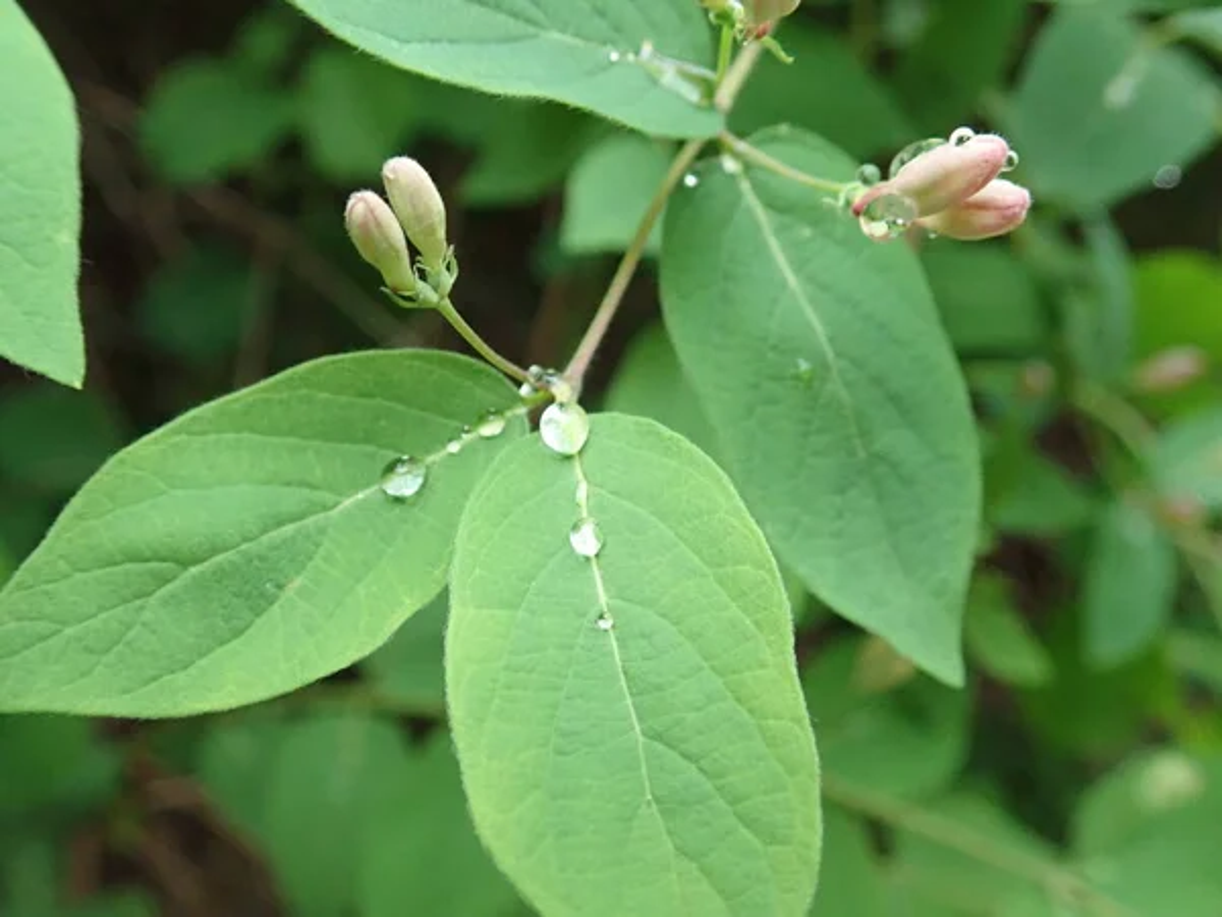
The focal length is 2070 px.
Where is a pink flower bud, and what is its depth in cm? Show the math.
Pixel: (943, 174)
Opposite edges: (854, 208), (1009, 149)
Apparent size = √((1009 − 854)² + (208 − 149)²) = 166 px
Physical size ≈ 1.3 cm
Distance from the camera = focal length × physical size / apparent size = 2070 × 1.3 / 166 = 16.2 cm
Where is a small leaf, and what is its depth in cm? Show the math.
Pixel: (829, 394)
Opposite edges: (715, 162), (956, 683)
Apparent size = √((956 − 715)² + (683 − 162)²) = 574 px
Physical size ≈ 4.9 cm
Distance from the camera = focal length × physical size / apparent size = 2070 × 4.9 / 574 = 17.7 cm
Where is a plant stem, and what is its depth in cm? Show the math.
Pixel: (630, 265)
Opposite edges: (573, 388), (740, 58)
Apparent size = √((740 − 573)² + (388 − 58)²) = 370 px
Physical size ≈ 3.0 cm
Distance from the camera = focal length × physical size / apparent size = 2070 × 3.0 / 370 = 16.8 cm
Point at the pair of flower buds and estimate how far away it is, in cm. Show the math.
Pixel: (954, 190)
Opposite edges: (854, 200), (1025, 188)
Apparent size = √((1025 − 854)² + (200 − 188)²) = 171 px
Physical size ≈ 1.3 cm
Distance from the camera = focal length × physical size / apparent size = 2070 × 1.3 / 171 = 15.7 cm
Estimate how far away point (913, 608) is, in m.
0.173
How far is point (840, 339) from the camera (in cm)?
17.7
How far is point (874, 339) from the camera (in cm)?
17.8
